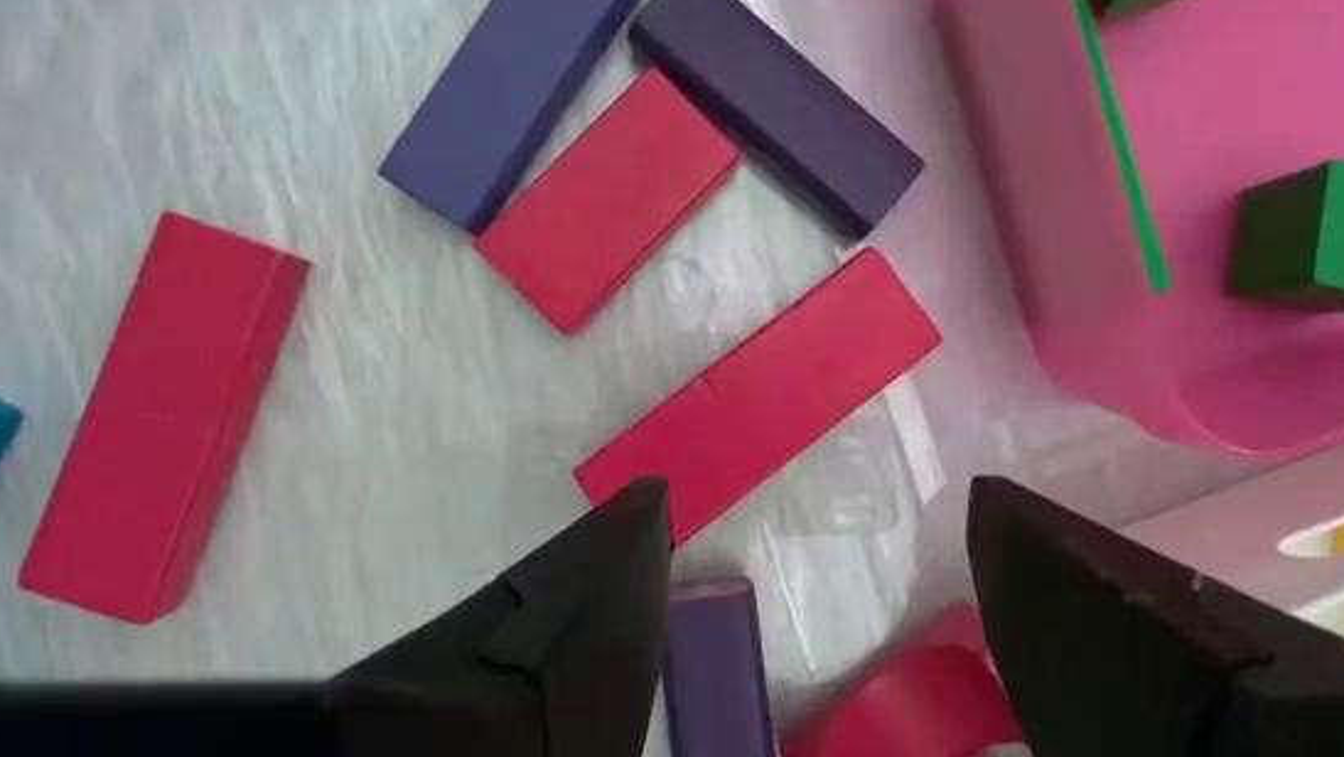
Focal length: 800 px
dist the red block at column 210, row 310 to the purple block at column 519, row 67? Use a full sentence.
The red block at column 210, row 310 and the purple block at column 519, row 67 sit about 89mm from each other.
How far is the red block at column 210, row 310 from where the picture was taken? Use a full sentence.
The depth of the red block at column 210, row 310 is 180mm.
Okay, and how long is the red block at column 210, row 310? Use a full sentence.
The longest side of the red block at column 210, row 310 is approximately 89mm.
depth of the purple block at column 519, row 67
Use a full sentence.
The purple block at column 519, row 67 lies at roughly 186mm from the camera.
